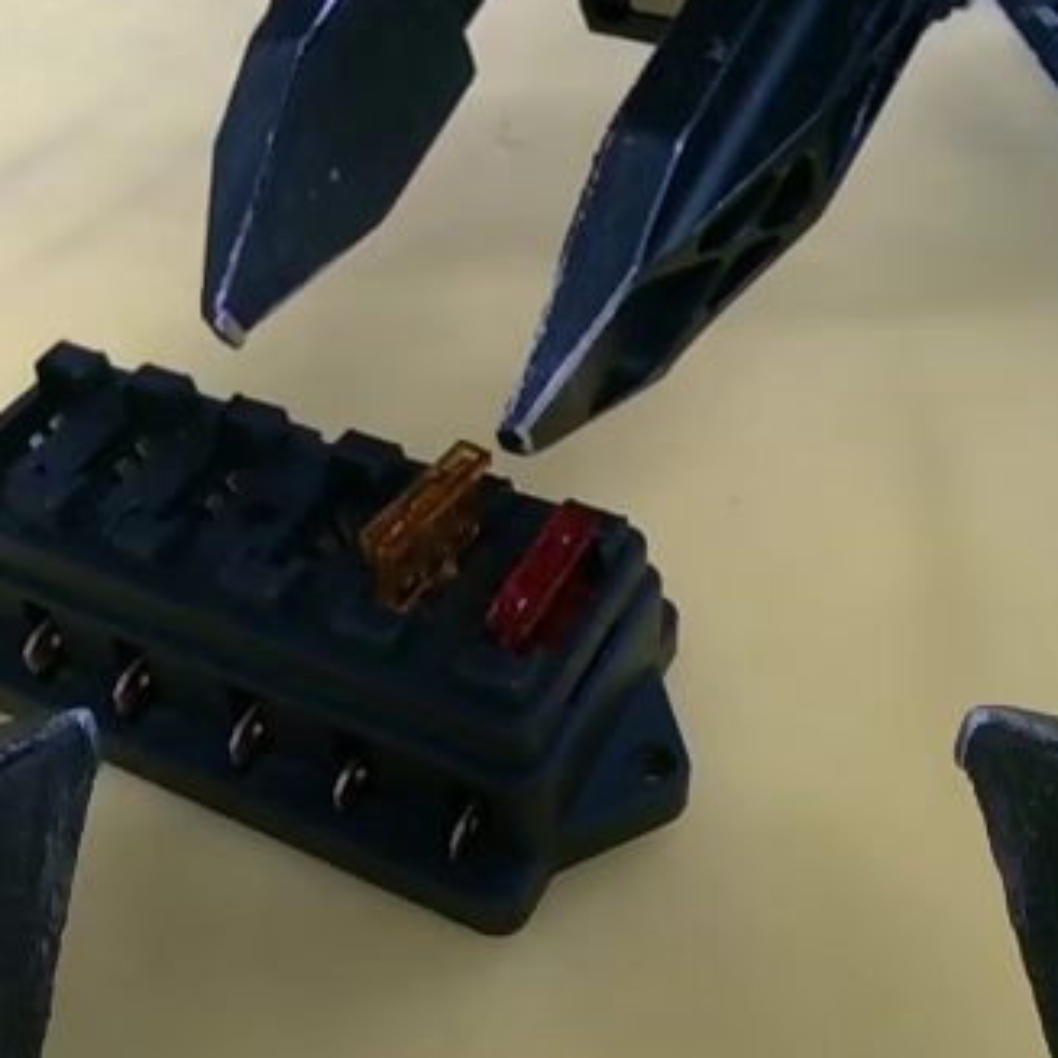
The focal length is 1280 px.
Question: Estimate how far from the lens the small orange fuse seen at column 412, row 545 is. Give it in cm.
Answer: 14.0cm

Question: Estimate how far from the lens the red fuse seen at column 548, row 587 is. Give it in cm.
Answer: 13.7cm

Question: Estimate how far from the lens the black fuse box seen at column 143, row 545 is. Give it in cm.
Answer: 15.1cm

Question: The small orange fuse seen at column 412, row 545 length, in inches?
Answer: 0.7in

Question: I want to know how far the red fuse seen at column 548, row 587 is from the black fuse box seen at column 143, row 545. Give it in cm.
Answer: 4.9cm

